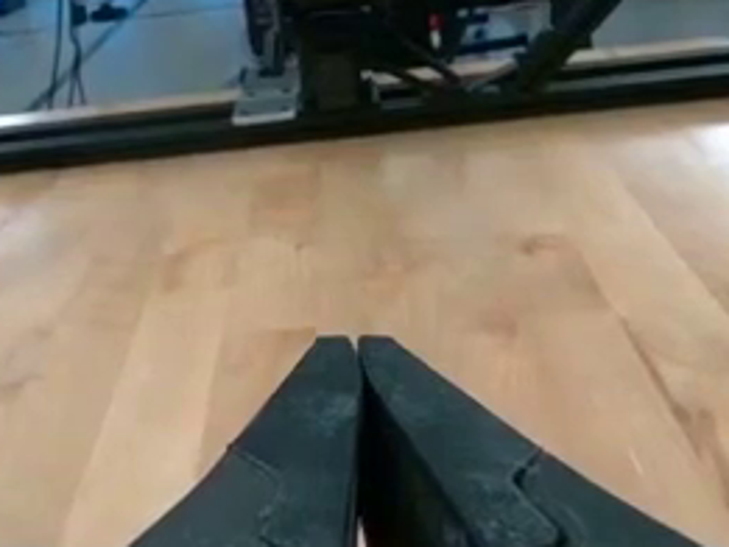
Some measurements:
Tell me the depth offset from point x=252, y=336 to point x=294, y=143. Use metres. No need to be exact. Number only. 0.25
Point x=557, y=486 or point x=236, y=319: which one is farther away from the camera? point x=236, y=319
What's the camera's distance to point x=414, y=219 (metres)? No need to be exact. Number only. 0.55
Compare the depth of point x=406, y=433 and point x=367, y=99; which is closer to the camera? point x=406, y=433
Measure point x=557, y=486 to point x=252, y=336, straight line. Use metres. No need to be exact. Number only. 0.38
